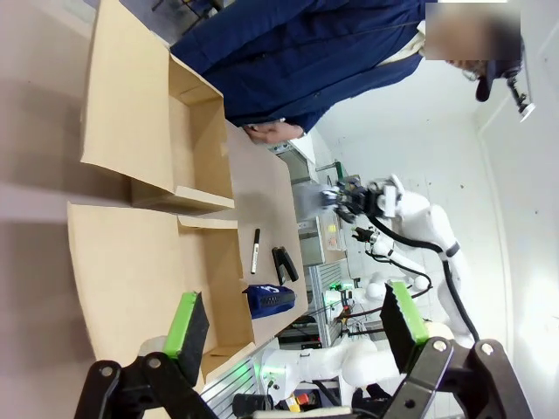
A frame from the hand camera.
The spot at [269, 365] is at a depth of 1002mm.
The distance between the camera and the spot at [507, 401] comes out to 61mm.
From the viewpoint of this photo, the spot at [439, 96] is 2740mm away.
Compared with the spot at [216, 295], the spot at [273, 275] is farther from the lens by 381mm.
